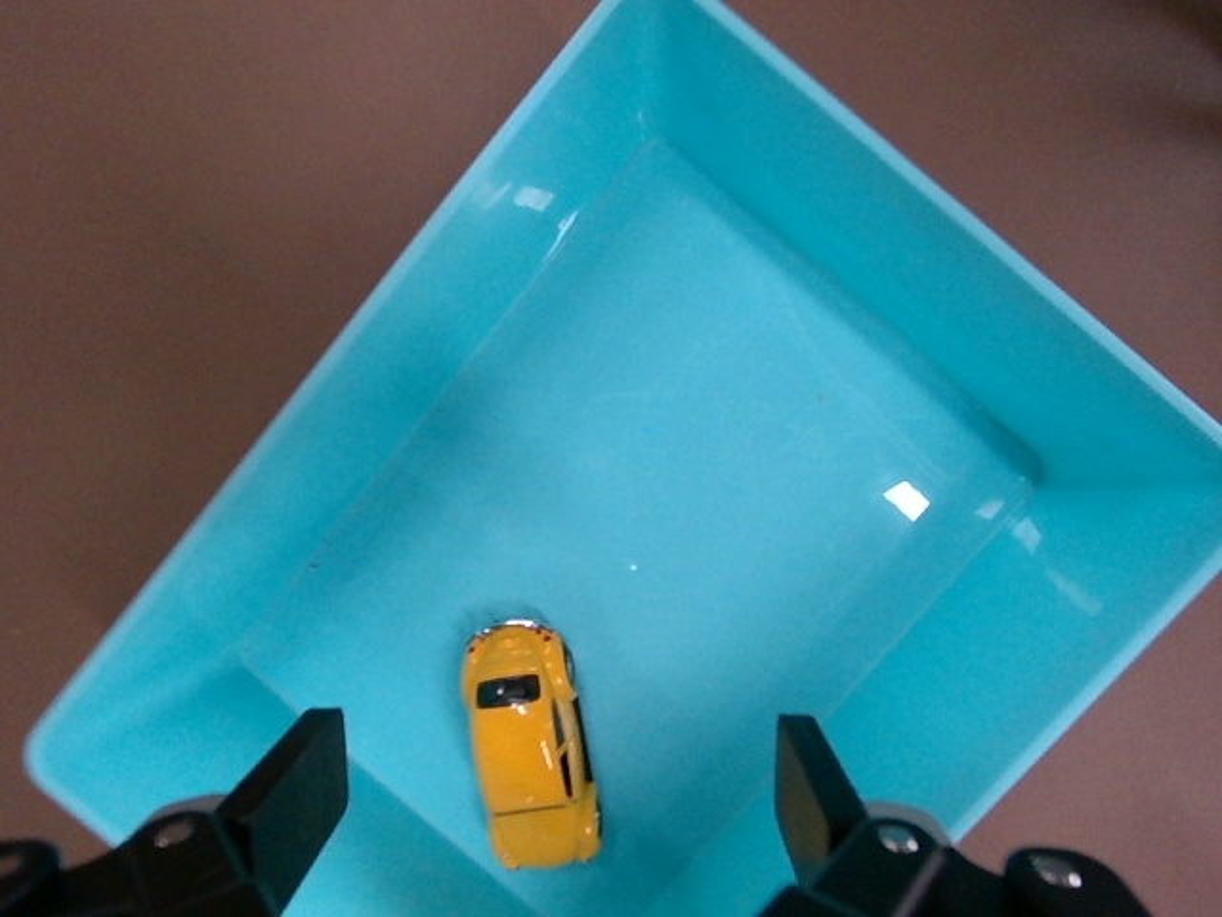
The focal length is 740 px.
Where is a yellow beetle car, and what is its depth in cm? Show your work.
Pixel: (520, 692)
Opposite edges: (506, 621), (552, 865)
Span in the image = sqrt((552 - 506)^2 + (865 - 621)^2) = 248 px
Real span: about 10.4 cm
Depth = focal length * real span / span in the image = 740 * 10.4 / 248 = 31.0 cm
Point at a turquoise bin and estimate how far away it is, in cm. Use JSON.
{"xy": [697, 392], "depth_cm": 31.1}
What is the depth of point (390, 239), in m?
0.312
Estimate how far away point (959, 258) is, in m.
0.227
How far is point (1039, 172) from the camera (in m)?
0.298
